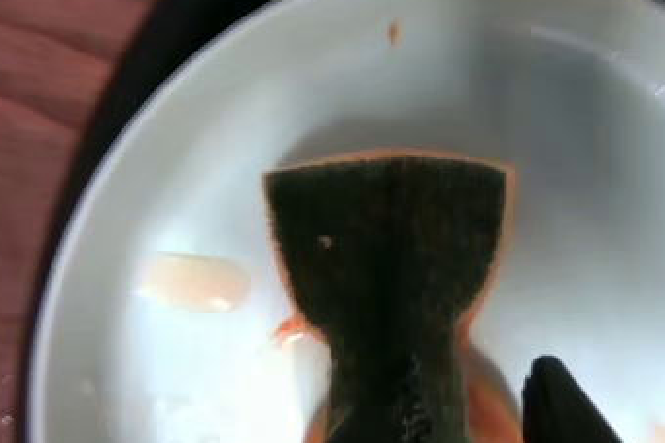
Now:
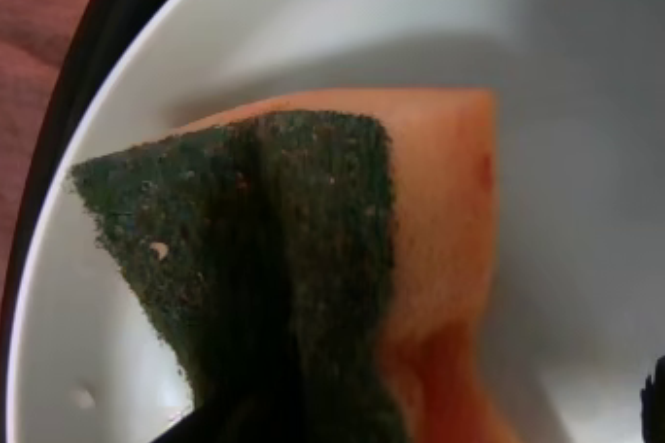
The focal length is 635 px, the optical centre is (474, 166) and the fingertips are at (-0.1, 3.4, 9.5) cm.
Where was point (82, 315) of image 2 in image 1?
[89, 319]
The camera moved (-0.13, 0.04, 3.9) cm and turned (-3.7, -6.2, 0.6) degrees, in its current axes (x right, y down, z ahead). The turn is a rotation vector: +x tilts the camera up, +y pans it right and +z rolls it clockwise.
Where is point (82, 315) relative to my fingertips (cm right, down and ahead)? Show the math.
In image 1: (89, 319)
Lens distortion: small
With the camera's turn undone = (89, 319) rotated by (3.7, 6.2, -0.6) degrees = (183, 272)
Shift in x = 183 - 82 = 101 px
Pixels from centre = 183 - 474 = -291 px
Depth = (focal length * move right - pixels from centre * move ahead) / shift = (635 * (-0.13) - (-291) * 3.9) / 101 = (-82.55 - (-1134.9)) / 101 = 1052.35 / 101 = 10.4 cm
Right of the camera = (x - centre x) * depth / focal length = (82 - 474) * 10.4 / 635 = -6.4 cm
Down from the camera = (y - centre y) * depth / focal length = (315 - 166) * 10.4 / 635 = 2.4 cm
Offset = (right, down, depth) - fingertips = (-6.4, 2.4, 10.4) - (-0.1, 3.4, 9.5) = (-6.3, -1.0, 0.9) cm
Between the fingers? no
